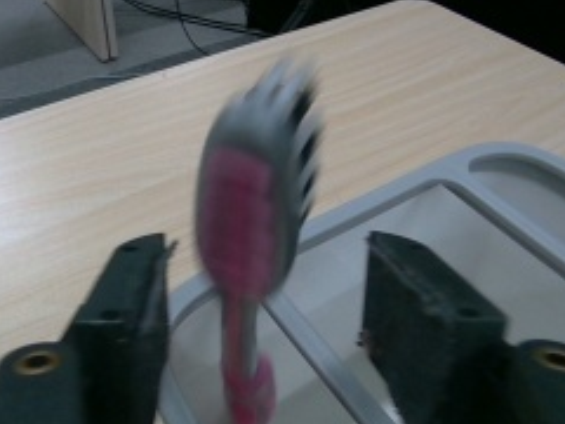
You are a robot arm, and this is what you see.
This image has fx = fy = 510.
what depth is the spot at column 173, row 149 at 34.6 cm
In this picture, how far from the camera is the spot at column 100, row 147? 34.0 cm
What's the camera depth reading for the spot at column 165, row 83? 40.4 cm
